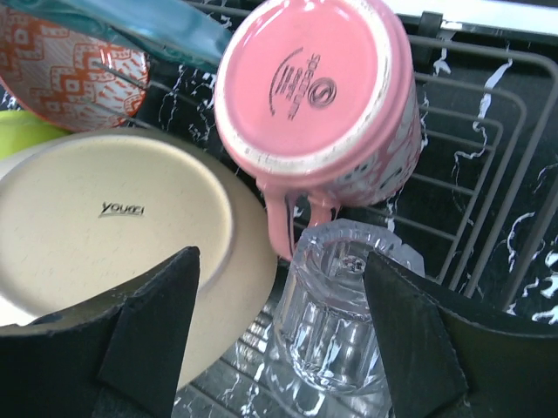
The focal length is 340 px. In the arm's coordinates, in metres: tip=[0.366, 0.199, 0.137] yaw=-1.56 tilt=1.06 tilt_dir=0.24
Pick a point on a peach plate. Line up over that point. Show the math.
Peach plate: pixel (113, 235)
Where the gripper would land: (301, 257)
Offset right in the image ≈ -0.103 m
Offset up in the image ≈ 0.013 m
Image right, in the arm's axes = (cos(yaw), sin(yaw)) = (cos(-1.56), sin(-1.56)) = (0.011, -1.000)
Image up, in the arm's axes = (-sin(yaw), cos(yaw)) = (1.000, 0.011)
Move = offset right × image right + offset up × image up = -0.103 × (0.011, -1.000) + 0.013 × (1.000, 0.011) = (0.012, 0.103) m
Goal = tip + move = (0.366, 0.199) + (0.012, 0.103) = (0.378, 0.302) m
Length of the move = √(0.012² + 0.103²) = 0.104 m
Lined up before moving (within 0.02 m)? 0.104 ≥ 0.02, so no
